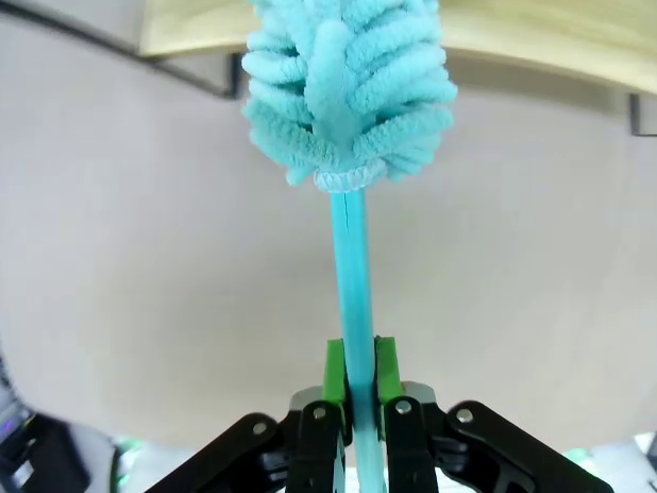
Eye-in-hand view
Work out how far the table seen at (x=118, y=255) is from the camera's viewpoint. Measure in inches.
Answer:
14.0 in.
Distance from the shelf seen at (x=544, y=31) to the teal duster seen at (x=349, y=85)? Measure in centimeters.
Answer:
11.7 cm.
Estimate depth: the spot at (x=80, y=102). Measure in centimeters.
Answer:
32.0 cm.
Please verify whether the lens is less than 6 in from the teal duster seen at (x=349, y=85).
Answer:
Yes.
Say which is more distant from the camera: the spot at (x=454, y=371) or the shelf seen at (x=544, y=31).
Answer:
The spot at (x=454, y=371).
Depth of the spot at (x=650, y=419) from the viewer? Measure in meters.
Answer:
0.368 m.
